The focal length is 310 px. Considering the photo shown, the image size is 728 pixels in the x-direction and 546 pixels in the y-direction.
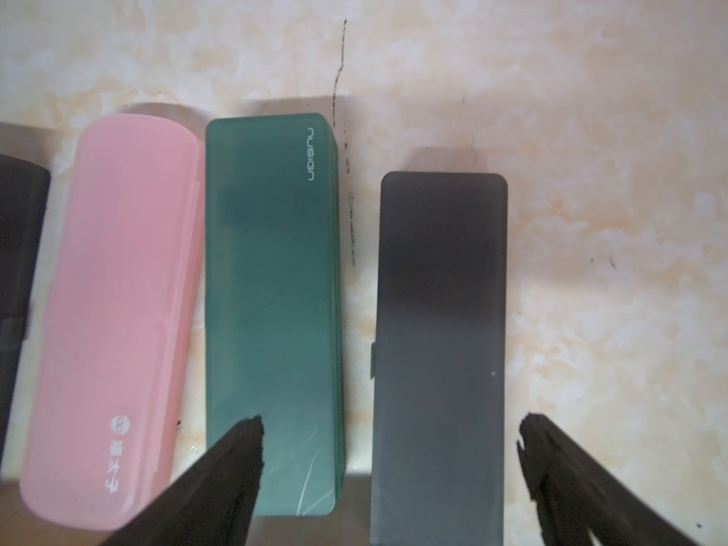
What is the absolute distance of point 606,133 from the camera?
0.178 meters

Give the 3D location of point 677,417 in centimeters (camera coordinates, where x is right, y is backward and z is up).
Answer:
(18.2, -16.5, -7.9)

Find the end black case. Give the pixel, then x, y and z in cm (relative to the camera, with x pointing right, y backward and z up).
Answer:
(441,302), at (4.2, -16.1, -1.5)

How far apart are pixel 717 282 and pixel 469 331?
15.6cm

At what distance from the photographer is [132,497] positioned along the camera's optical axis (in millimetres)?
181

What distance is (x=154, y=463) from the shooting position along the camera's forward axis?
0.184 metres

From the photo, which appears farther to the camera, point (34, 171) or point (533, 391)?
point (34, 171)

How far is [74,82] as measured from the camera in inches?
8.70

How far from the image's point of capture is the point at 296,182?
0.171m

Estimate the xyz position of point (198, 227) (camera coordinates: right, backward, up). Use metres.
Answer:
(-0.100, -0.194, 0.026)

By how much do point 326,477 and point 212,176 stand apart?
0.165 metres

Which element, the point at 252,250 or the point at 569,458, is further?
the point at 252,250

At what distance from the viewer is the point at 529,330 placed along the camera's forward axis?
0.177 m

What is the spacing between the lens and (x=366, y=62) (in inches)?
7.78

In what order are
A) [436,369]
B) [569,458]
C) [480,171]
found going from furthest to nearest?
1. [480,171]
2. [436,369]
3. [569,458]

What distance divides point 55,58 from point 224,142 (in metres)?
0.156

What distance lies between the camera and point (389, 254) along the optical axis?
0.166m

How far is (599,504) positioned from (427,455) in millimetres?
106
